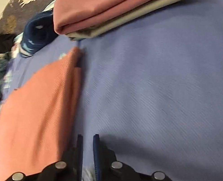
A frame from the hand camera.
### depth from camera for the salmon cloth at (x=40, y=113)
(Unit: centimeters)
18.4 cm.

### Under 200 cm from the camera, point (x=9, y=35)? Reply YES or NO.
YES.

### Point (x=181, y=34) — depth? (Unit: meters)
0.130 m.

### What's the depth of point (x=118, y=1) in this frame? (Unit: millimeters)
152 mm.

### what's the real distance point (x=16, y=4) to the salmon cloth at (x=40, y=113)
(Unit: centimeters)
137.3 cm.

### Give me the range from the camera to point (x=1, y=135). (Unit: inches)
10.5 in.

